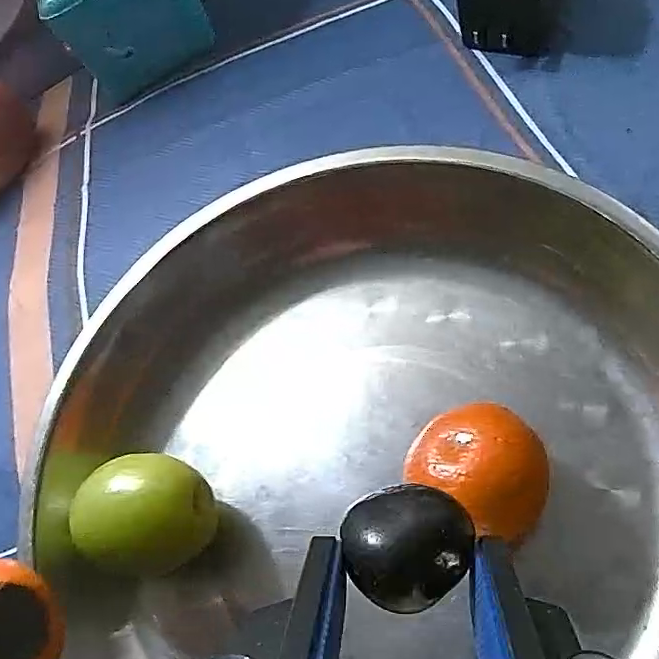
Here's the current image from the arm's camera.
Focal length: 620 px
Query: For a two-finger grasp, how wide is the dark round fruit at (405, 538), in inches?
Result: 1.1 inches
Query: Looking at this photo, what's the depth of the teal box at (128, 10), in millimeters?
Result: 253 millimeters
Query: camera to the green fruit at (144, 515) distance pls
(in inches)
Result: 6.7 inches
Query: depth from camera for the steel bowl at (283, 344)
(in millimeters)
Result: 219 millimeters
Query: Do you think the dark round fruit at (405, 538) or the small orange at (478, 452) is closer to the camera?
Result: The dark round fruit
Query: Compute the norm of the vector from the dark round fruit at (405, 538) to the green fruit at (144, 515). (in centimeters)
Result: 9.4 centimeters
